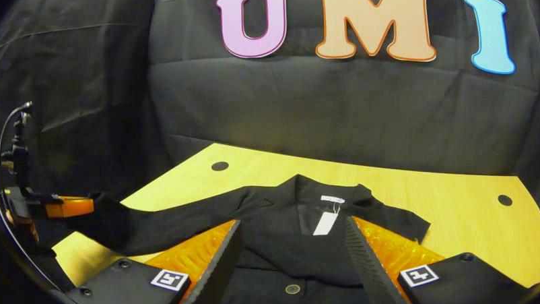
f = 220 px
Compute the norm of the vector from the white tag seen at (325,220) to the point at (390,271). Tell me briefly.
Best guess: 36.6 centimetres.
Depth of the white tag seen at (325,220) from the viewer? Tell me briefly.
Depth: 42.2 centimetres.
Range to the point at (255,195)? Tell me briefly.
Looks like 51.9 centimetres.
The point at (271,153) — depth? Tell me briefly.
The point at (271,153) sits about 76.1 centimetres away.
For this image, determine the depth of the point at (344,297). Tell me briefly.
24.6 centimetres, roughly.
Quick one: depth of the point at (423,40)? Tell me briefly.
Somewhere near 42.9 centimetres.
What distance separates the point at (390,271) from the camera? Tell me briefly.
Around 7.4 centimetres.
